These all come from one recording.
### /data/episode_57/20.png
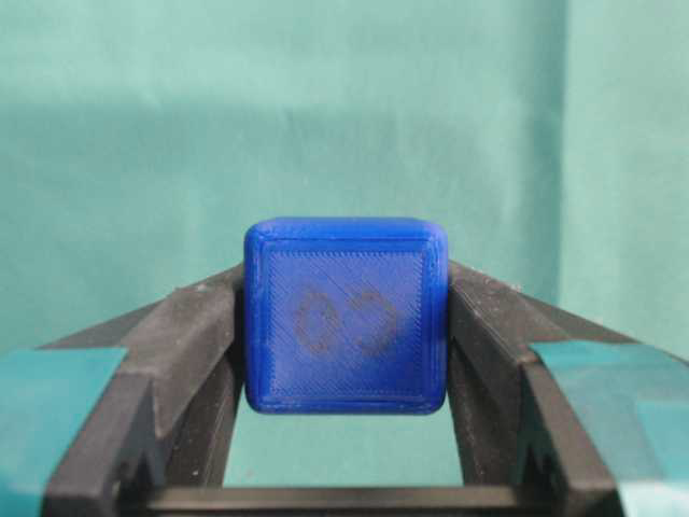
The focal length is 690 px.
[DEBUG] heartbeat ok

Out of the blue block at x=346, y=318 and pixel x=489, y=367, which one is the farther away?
The blue block at x=346, y=318
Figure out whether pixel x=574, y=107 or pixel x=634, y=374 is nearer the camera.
Pixel x=634, y=374
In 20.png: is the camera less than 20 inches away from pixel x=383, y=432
Yes
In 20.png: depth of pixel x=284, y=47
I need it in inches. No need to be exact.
11 inches
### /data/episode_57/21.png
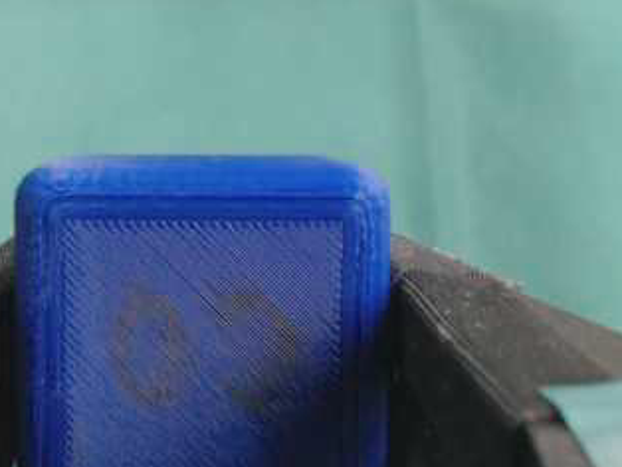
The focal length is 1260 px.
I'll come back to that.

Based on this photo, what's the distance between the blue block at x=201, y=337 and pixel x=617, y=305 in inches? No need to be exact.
14 inches
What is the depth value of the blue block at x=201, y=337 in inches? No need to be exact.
6 inches
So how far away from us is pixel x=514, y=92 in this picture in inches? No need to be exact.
21 inches
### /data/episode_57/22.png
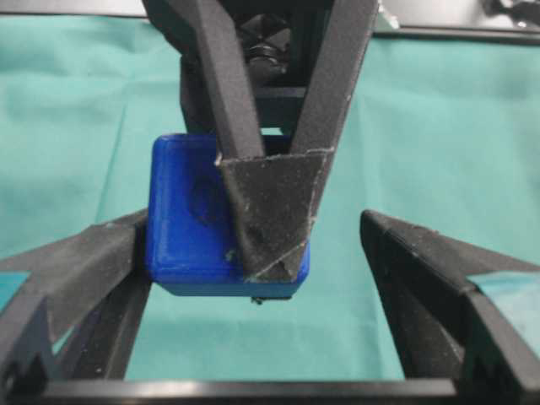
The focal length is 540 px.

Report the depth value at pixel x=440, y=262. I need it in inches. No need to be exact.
4 inches
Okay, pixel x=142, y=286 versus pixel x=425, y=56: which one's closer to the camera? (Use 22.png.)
Pixel x=142, y=286
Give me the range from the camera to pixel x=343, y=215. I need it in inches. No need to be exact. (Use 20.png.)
11 inches
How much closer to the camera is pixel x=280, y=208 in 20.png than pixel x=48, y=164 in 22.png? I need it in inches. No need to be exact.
9 inches
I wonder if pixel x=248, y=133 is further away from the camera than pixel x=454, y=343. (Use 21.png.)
Yes
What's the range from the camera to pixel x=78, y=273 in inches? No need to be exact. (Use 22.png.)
4 inches
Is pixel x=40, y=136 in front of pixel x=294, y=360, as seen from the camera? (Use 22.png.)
No
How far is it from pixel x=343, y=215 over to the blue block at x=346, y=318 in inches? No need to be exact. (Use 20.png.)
6 inches
